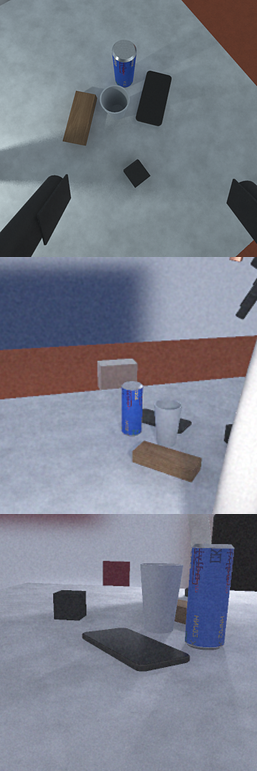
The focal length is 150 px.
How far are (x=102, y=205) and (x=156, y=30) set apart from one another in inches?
21.32

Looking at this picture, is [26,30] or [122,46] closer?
[122,46]

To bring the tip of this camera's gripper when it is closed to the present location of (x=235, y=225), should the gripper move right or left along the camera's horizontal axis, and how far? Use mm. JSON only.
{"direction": "right", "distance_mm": 267}

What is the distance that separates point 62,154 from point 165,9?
55.6 centimetres

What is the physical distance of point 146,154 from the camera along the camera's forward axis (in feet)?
1.36

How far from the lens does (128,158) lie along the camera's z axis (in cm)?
41.2

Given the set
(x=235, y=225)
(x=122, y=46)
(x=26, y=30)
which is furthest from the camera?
(x=26, y=30)

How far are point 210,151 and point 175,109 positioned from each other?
0.506 feet

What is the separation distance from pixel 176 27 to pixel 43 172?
0.59 m

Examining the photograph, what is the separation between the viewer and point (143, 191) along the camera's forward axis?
400 mm

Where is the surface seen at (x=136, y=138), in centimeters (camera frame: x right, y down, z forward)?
(2.4, 2.8, 42.2)

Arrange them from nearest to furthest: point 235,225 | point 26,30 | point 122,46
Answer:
1. point 122,46
2. point 235,225
3. point 26,30

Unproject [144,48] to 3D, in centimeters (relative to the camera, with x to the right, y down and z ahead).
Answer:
(4.9, -25.0, 46.7)

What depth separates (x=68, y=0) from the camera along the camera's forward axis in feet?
1.59

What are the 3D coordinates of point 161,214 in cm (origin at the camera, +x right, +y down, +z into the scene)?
(8.5, 22.5, 39.2)

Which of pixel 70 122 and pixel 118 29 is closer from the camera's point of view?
pixel 70 122

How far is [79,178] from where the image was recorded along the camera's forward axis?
1.313 feet

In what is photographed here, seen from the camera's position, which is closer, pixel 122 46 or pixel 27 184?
pixel 122 46

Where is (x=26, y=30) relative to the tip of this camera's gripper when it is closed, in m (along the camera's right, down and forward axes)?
(-0.328, -0.339, 0.370)

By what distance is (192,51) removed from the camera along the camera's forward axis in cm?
47.0

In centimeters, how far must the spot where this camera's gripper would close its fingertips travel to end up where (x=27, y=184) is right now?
42.3

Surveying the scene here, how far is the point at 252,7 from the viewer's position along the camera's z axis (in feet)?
4.89

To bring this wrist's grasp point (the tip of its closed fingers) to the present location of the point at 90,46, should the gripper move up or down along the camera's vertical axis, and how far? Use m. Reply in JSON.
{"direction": "up", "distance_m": 0.290}

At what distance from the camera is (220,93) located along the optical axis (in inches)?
17.74

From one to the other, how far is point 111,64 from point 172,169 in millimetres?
354

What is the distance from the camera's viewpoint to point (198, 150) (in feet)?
1.38

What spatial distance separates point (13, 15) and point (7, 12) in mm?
22
